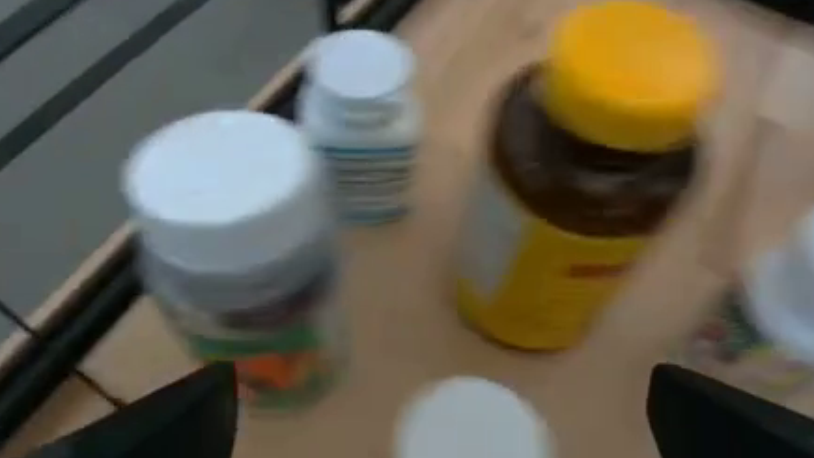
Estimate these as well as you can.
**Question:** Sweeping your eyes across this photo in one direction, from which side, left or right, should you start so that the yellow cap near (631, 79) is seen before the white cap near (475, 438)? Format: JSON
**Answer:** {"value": "right"}

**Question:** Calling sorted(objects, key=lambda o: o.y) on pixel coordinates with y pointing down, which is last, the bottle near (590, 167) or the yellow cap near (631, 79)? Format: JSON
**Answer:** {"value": "the bottle"}

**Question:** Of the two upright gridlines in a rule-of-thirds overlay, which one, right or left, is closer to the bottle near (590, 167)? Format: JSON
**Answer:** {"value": "right"}

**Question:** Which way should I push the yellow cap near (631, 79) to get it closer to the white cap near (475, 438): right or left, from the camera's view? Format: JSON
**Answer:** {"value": "left"}

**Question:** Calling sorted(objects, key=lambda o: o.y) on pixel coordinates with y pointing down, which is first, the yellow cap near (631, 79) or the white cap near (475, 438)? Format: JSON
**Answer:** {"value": "the yellow cap"}

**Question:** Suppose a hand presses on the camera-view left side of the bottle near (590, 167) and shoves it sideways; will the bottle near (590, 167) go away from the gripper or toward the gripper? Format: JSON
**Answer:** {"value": "away from the gripper"}

